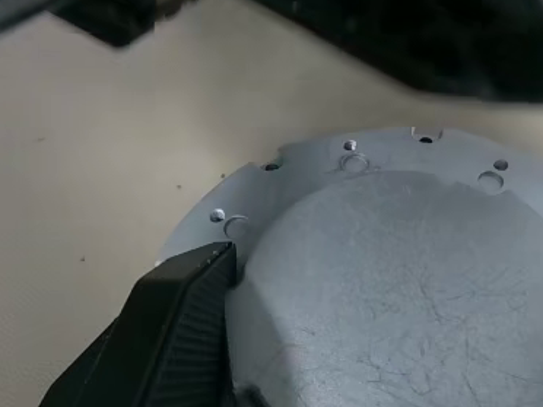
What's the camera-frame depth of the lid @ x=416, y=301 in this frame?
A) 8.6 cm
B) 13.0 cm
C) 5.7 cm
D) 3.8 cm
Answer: A) 8.6 cm
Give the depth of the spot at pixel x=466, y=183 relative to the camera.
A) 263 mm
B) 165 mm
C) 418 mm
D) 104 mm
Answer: D) 104 mm
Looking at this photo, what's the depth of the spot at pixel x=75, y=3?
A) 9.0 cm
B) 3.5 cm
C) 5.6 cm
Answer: A) 9.0 cm
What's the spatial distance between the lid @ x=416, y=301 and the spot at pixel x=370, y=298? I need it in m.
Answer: 0.007 m
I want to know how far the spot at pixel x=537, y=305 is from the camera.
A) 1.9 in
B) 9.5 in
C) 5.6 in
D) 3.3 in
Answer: D) 3.3 in
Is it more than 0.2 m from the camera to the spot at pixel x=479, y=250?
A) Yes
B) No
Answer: B) No
